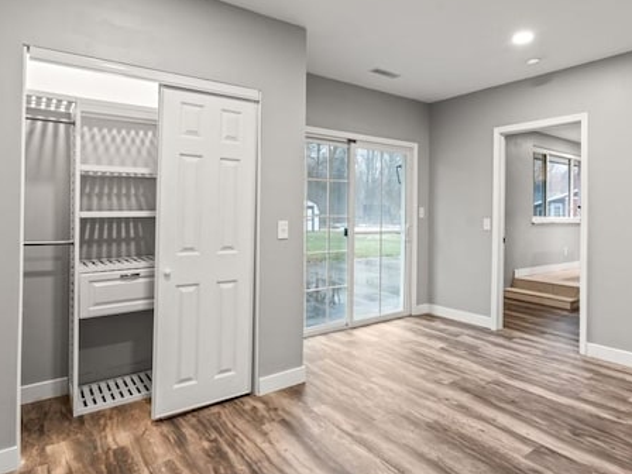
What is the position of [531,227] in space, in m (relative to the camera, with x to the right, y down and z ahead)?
(3.48, -0.15, 6.49)

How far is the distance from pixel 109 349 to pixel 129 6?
7.82 ft

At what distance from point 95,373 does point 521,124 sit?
14.6ft

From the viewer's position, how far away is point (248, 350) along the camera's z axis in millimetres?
3069

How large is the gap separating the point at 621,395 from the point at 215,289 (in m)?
2.96

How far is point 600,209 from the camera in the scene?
140 inches

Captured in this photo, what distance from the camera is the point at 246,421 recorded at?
2701mm

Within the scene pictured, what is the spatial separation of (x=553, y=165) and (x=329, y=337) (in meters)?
5.18

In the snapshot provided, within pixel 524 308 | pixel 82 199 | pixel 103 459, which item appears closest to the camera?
pixel 103 459

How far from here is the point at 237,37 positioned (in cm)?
292

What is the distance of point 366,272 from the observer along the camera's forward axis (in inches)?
188

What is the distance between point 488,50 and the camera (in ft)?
11.4

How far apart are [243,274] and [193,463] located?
1174 mm

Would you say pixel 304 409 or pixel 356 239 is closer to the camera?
pixel 304 409

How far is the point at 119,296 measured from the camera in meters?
2.93

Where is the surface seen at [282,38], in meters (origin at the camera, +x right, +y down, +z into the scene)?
(-0.23, -1.46, 3.10)

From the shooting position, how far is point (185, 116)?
9.06 feet

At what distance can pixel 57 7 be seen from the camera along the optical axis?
7.73ft

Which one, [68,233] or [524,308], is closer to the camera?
[68,233]

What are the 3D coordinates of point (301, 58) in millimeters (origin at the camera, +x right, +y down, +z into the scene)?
(-102, -1355, 3176)

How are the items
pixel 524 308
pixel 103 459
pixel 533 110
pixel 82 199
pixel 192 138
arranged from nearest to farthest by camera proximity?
1. pixel 103 459
2. pixel 192 138
3. pixel 82 199
4. pixel 533 110
5. pixel 524 308

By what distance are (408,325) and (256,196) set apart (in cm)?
266

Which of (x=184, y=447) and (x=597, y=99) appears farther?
(x=597, y=99)
